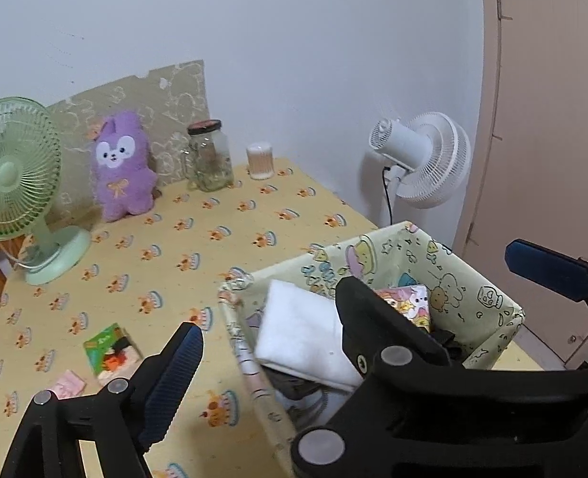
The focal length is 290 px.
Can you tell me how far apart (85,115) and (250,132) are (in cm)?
40.8

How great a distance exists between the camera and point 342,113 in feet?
2.53

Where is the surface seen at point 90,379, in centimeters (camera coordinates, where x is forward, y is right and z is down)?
(24.2, -23.0, 15.5)

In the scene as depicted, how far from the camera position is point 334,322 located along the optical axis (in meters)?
0.22

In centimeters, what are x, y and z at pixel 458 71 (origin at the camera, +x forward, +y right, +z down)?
(85.4, 61.9, -64.4)

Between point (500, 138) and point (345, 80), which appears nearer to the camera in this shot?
point (345, 80)

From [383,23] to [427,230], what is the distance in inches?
35.15

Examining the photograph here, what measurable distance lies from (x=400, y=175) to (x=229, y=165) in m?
0.46

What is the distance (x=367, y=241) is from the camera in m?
0.26

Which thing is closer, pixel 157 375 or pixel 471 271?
pixel 157 375

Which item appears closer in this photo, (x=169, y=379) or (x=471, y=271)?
(x=169, y=379)

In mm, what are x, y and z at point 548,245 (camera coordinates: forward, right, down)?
(816, 979, 16)

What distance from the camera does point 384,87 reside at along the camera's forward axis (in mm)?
777

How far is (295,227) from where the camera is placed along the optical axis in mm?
456

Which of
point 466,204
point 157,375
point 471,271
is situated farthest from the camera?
point 466,204

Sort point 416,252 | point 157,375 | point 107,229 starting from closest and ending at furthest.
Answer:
point 157,375, point 416,252, point 107,229

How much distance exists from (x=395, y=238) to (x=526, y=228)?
1.04 m

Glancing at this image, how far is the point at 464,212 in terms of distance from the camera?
1206 mm

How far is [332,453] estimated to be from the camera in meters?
0.04

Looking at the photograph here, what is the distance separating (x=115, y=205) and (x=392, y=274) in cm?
52.4

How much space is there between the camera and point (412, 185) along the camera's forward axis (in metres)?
0.75

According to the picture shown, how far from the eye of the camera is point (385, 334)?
75 millimetres

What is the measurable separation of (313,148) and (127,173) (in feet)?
1.61
